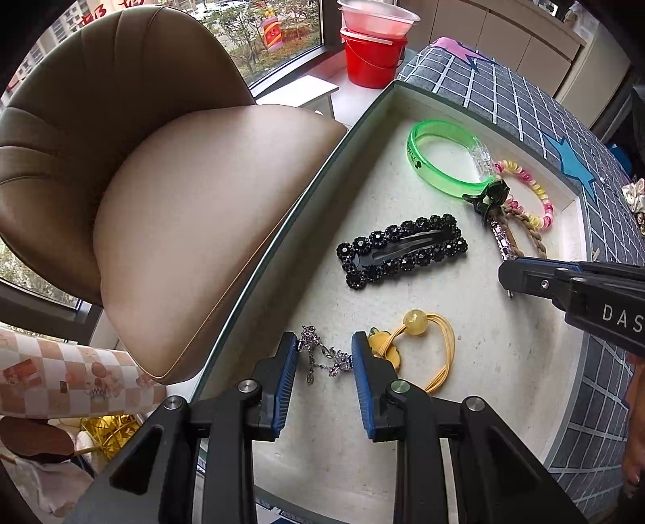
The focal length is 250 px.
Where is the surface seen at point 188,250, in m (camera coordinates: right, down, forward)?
(-0.177, -0.033, 0.287)

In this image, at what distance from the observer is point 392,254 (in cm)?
13.8

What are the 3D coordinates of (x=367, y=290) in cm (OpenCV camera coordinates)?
(2.3, 0.8, 13.8)

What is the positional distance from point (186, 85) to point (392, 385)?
56.4 cm

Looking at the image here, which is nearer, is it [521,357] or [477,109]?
[521,357]

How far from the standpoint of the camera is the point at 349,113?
981 millimetres

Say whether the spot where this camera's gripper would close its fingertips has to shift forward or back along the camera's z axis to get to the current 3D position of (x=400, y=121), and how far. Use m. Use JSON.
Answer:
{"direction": "forward", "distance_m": 0.051}

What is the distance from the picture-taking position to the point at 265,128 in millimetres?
351

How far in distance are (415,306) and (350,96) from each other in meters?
1.283

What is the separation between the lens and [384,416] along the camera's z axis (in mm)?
69

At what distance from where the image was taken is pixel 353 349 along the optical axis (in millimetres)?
113

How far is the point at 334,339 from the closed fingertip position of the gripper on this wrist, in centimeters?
0.5

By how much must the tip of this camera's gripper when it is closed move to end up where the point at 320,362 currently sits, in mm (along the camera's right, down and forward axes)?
(-2, 11, -3)

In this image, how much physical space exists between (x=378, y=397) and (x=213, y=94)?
1.790ft

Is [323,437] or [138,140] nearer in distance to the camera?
[323,437]

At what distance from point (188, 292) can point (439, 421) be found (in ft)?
0.950

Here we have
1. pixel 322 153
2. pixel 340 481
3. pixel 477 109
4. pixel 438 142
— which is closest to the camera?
pixel 340 481

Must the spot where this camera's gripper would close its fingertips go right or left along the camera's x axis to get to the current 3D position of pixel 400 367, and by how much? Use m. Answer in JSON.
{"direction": "right", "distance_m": 0.041}

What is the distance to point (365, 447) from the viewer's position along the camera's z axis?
0.113 meters

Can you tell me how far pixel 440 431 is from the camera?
0.207 feet

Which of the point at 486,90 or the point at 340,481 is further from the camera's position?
the point at 486,90

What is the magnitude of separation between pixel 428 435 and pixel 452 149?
0.207 m

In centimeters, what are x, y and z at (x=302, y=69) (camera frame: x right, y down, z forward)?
(-10.5, -96.3, 86.7)

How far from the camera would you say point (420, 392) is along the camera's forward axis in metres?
0.075

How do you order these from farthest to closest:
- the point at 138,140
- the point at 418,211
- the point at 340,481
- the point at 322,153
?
the point at 138,140 → the point at 322,153 → the point at 418,211 → the point at 340,481

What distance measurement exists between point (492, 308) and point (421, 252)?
0.062 metres

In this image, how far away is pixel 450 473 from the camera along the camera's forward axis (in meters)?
0.104
